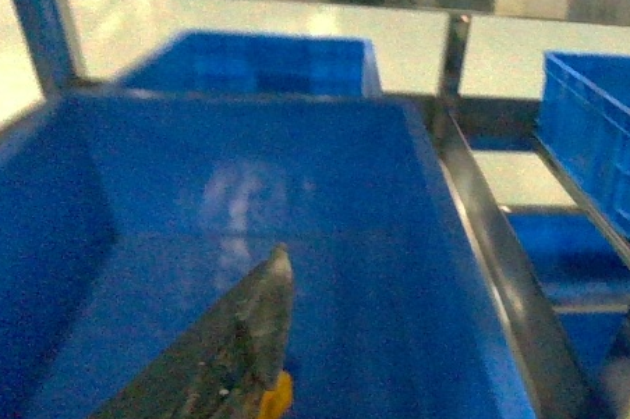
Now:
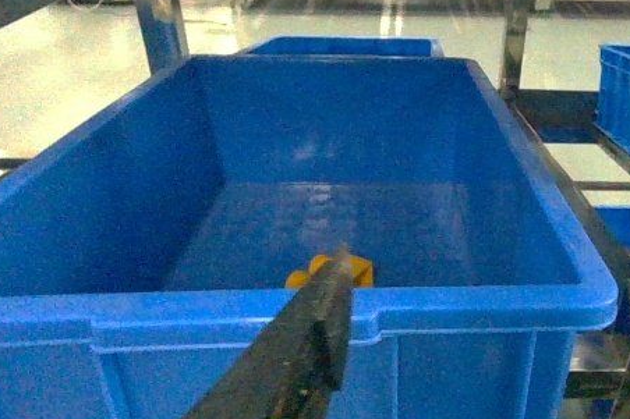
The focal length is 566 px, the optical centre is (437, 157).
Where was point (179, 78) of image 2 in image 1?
[53, 126]
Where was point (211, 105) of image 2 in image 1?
[97, 148]
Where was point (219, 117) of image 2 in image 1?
[109, 162]
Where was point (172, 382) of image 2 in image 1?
out of view
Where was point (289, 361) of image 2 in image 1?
on the gripper
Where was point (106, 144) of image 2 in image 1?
out of view
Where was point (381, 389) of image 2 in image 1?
out of view
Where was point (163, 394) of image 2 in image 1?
out of view
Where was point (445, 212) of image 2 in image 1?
[375, 274]
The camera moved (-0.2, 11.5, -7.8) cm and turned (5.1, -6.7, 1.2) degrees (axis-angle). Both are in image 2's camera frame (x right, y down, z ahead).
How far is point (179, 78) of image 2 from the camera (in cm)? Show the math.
Match in image 1: (53, 126)
Lens distortion: small
Without the rotation = (53, 126) rotated by (-5.1, 6.7, -1.2) degrees = (143, 184)
Shift in y = 184 − 78 = 106 px
Pixels from centre = 184 − 157 = 27 px
Depth = (focal length × move down − pixels from centre × move ahead) ÷ shift = (566 × 11.5 − 27 × (-7.8)) ÷ 106 = (6509 − (-210.6)) ÷ 106 = 6719.6 ÷ 106 = 63.4 cm
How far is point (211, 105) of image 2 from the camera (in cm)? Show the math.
Match in image 1: (97, 148)
Lens distortion: small
Without the rotation = (97, 148) rotated by (-5.1, 6.7, -1.2) degrees = (181, 204)
Shift in y = 204 − 105 = 99 px
Pixels from centre = 204 − 157 = 47 px
Depth = (focal length × move down − pixels from centre × move ahead) ÷ shift = (566 × 11.5 − 47 × (-7.8)) ÷ 99 = (6509 − (-366.6)) ÷ 99 = 6875.6 ÷ 99 = 69.5 cm
